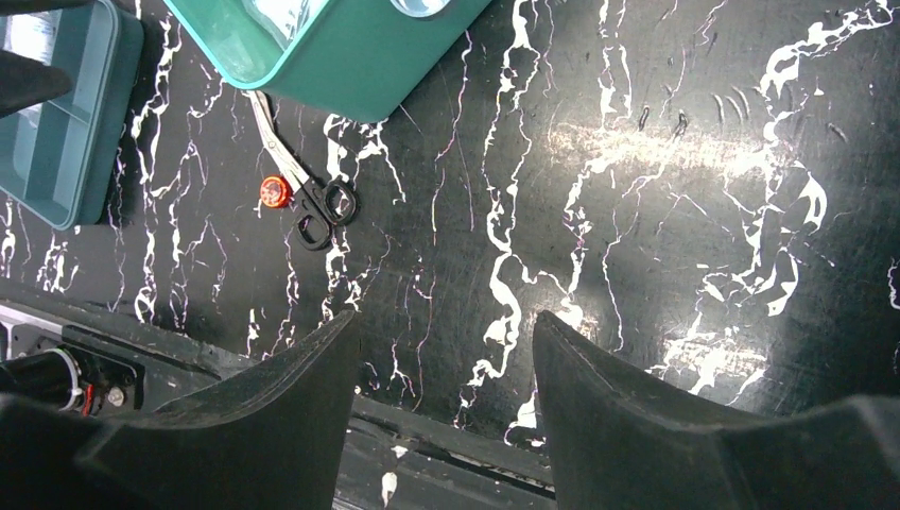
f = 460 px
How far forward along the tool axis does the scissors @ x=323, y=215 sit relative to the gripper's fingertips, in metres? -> 0.177 metres.
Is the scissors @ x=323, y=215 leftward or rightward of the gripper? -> Left.
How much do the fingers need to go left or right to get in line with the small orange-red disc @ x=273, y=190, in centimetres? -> Left: 13.8 centimetres.
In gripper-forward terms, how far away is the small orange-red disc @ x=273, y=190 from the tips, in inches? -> 7.8 inches.
